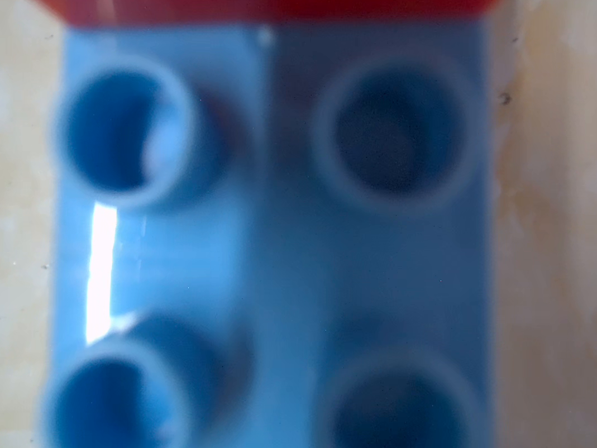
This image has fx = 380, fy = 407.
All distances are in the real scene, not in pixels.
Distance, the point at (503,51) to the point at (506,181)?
The point at (503,51) and the point at (506,181) sit about 33 millimetres from each other.
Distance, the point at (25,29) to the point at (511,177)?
The point at (25,29) and the point at (511,177) sit about 143 millimetres from each other.
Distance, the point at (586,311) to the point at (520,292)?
The point at (586,311) and the point at (520,292) sit about 17 millimetres from each other.
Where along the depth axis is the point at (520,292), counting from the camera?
The camera sees the point at (520,292) at a depth of 101 millimetres.
